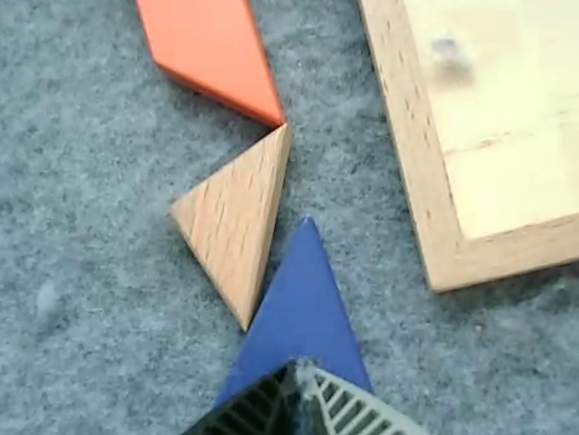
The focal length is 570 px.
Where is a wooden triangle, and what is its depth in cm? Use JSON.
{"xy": [233, 231], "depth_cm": 13.1}
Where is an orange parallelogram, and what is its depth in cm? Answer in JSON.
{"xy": [204, 41], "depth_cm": 13.4}
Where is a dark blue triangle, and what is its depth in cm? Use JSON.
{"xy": [300, 311], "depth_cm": 12.7}
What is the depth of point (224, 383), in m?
0.130
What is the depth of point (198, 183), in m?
0.142
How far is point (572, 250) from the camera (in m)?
0.123
